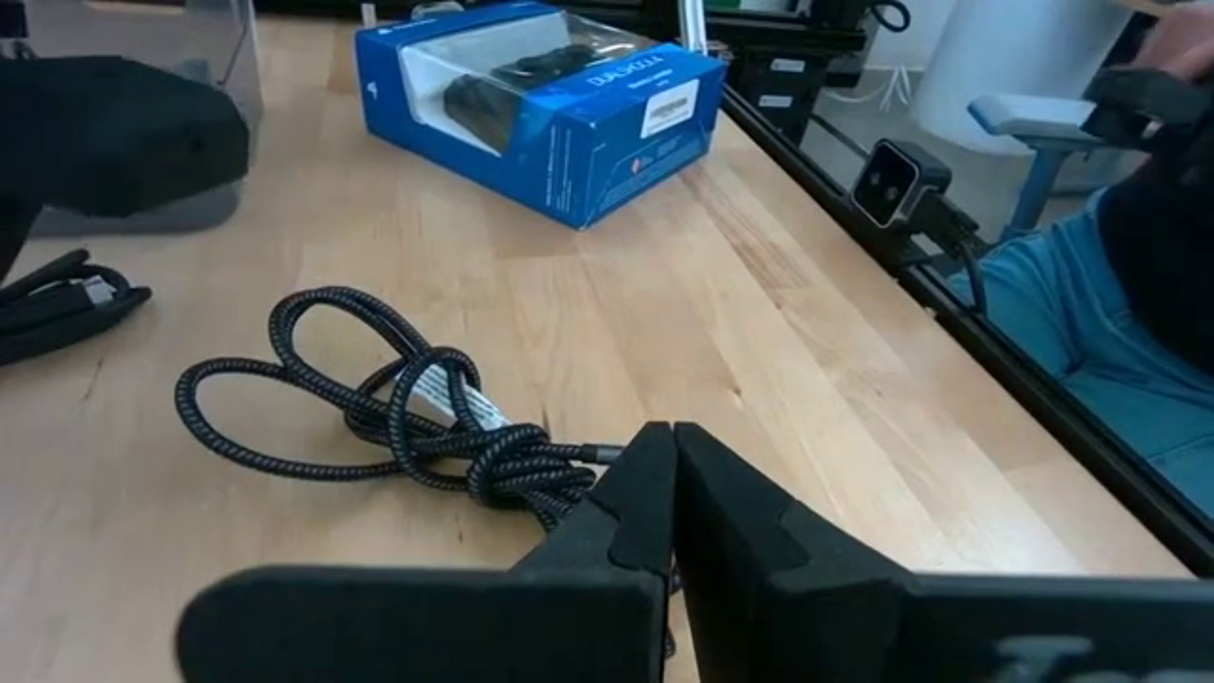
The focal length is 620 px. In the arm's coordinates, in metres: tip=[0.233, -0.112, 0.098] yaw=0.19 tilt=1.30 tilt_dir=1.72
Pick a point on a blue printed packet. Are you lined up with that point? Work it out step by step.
Blue printed packet: pixel (541, 95)
Where the gripper would land if lowered straight down: below the picture
Gap right in the picture ≈ -0.050 m
Gap up in the picture ≈ 0.282 m
Picture right, in the arm's axes = (cos(yaw), sin(yaw)) = (cos(0.19), sin(0.19)) = (0.982, 0.189)
Picture up, in the arm's axes = (-sin(yaw), cos(yaw)) = (-0.189, 0.982)
Move = gap right × picture right + gap up × picture up = -0.050 × (0.982, 0.189) + 0.282 × (-0.189, 0.982) = (-0.102, 0.267) m
New position = tip + move = (0.233, -0.112) + (-0.102, 0.267) = (0.131, 0.155) m
Distance to move = √((-0.102)² + 0.267²) = 0.286 m
Lined up (within 0.02 m)? 0.286 ≥ 0.02, so no
